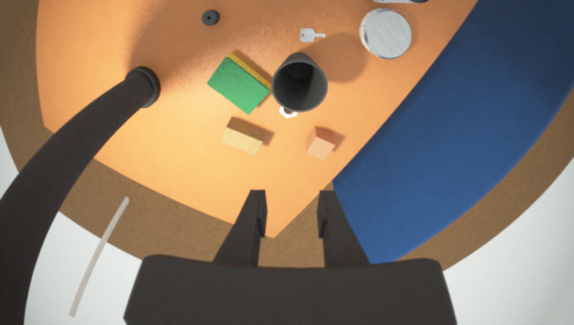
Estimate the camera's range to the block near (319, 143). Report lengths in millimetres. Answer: Approx. 404 mm
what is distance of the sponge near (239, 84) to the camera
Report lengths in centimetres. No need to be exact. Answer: Approx. 34 cm
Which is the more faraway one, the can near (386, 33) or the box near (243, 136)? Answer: The box
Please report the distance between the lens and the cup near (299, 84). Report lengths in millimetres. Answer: Approx. 349 mm
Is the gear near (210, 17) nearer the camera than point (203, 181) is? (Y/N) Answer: Y
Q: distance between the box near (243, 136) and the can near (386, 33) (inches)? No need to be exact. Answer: Approx. 12 in
